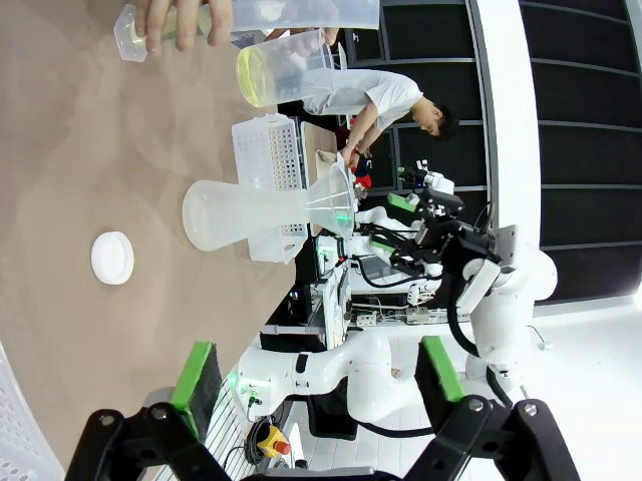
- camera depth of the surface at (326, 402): 2.52 metres
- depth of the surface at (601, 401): 2.76 metres
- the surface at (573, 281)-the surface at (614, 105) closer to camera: the surface at (614, 105)
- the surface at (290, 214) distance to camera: 0.47 metres
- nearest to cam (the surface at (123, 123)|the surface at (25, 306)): the surface at (25, 306)
